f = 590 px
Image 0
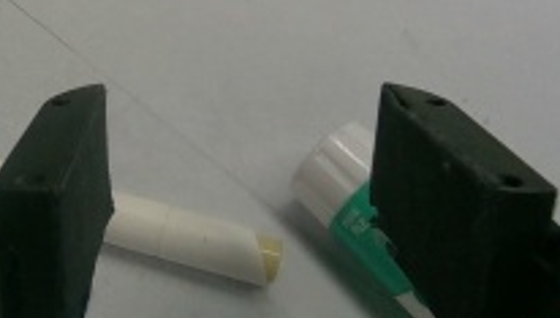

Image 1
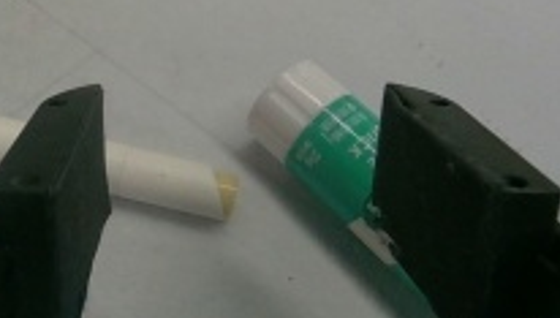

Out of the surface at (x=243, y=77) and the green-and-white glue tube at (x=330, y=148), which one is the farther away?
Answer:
The surface at (x=243, y=77).
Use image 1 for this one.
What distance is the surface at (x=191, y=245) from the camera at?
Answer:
I'd say 147 millimeters.
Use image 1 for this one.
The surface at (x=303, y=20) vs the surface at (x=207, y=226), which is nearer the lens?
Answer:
It's the surface at (x=207, y=226).
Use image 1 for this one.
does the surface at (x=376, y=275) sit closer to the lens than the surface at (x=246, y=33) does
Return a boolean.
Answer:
true
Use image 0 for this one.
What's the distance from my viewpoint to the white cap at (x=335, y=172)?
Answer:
About 146 millimeters from the camera.
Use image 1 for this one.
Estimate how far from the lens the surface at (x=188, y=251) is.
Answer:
I'd say 146 millimeters.
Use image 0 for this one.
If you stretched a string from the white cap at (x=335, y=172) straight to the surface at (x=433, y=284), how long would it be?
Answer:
Approximately 62 millimeters.
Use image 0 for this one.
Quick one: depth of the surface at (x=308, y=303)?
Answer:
151 millimeters or so.
